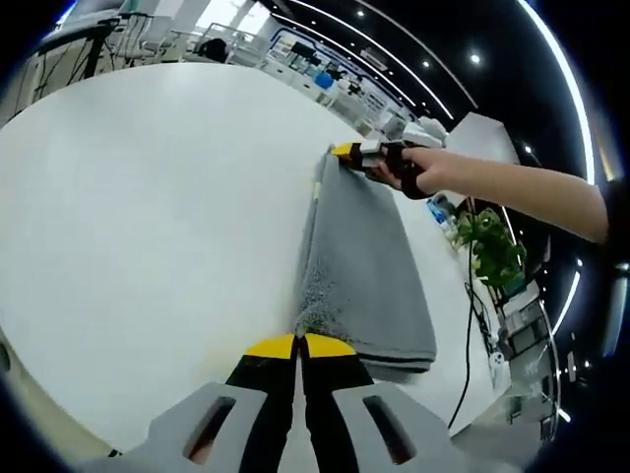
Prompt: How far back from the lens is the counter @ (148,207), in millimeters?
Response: about 116 millimeters

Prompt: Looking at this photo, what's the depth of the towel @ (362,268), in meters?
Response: about 0.182 meters

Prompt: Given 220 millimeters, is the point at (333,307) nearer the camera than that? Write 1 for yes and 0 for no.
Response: 1

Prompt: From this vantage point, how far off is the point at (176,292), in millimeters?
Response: about 101 millimeters

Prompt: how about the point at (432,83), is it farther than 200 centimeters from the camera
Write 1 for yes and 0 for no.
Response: 1

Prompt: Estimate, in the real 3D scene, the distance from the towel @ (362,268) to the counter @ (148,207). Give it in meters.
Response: about 0.183 meters

